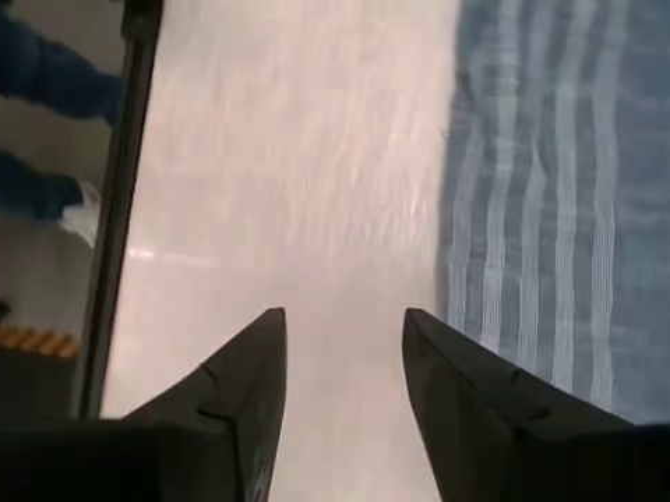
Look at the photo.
What is the true 3D distance from the surface at (584, 66) to the surface at (600, 296), in centimetres? Just the number.
=> 10.8
How much distance separates the camera from the surface at (579, 356), in centimetres? Just the number.
=> 21.7
Hey, which is nearer the camera, the surface at (175, 225) or the surface at (522, 176)?
=> surface at (522, 176)
